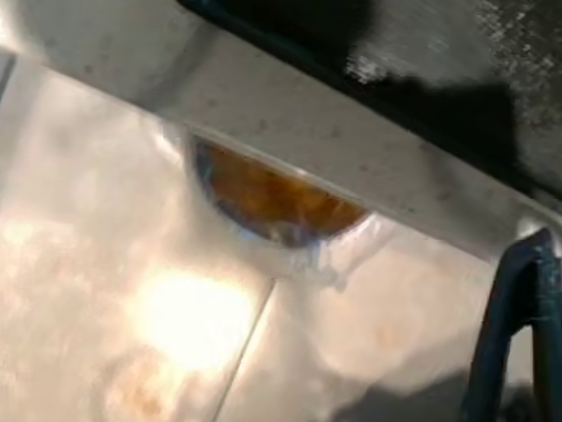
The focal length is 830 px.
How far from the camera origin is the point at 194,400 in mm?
1143

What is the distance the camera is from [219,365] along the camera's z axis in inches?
44.72

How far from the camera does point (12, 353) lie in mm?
1131

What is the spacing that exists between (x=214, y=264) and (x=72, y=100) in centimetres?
25.1

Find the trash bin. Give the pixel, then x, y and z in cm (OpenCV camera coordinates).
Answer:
[272, 202], at (-0.6, -0.8, 84.0)

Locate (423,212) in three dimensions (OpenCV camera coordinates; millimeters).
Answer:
(45, 0, 266)

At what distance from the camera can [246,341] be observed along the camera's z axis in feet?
3.706

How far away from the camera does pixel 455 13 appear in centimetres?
25.0

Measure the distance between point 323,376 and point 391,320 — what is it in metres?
0.121

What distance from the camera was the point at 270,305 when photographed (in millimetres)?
1122

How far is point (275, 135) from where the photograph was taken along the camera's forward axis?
0.262 m

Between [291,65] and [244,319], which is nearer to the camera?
[291,65]

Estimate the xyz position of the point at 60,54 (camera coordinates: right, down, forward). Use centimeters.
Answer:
(-5.9, -4.2, 25.8)

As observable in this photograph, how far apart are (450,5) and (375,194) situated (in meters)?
0.061

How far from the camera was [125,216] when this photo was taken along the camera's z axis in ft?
3.619

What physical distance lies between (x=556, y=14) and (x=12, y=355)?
1000 mm

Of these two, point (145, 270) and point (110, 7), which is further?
point (145, 270)
